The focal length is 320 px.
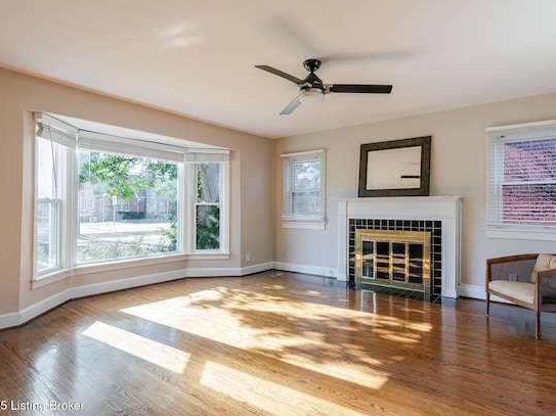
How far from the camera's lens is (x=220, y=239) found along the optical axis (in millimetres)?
5843

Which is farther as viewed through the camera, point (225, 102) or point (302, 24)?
point (225, 102)

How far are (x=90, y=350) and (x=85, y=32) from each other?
258cm

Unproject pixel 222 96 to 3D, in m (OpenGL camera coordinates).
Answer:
(-0.67, 1.37, -4.03)

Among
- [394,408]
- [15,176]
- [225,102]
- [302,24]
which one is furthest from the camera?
[225,102]

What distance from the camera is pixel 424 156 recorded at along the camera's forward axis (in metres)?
4.58

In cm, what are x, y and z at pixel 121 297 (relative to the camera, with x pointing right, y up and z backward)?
(-207, -120, -445)

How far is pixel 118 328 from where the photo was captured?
333 centimetres

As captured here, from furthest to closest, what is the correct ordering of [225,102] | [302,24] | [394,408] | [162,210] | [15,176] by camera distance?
[162,210] > [225,102] > [15,176] > [302,24] > [394,408]

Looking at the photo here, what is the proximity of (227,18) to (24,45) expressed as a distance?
1.83 m

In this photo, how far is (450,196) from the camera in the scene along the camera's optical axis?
420 centimetres

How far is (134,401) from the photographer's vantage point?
2.09 metres

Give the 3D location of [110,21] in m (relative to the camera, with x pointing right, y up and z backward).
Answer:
(-1.23, 1.37, -2.46)

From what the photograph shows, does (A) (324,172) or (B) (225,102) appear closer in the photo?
(B) (225,102)

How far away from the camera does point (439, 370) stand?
236 cm

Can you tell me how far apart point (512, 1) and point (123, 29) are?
2783 millimetres

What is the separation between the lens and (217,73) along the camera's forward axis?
10.9 feet

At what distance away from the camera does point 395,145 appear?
4.87m

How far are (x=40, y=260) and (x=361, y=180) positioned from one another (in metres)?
4.42

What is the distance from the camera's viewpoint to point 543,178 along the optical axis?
12.2 ft

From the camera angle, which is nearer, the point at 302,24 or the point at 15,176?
the point at 302,24

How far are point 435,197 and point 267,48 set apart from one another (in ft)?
9.70

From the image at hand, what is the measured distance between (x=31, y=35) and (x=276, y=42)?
1.94m
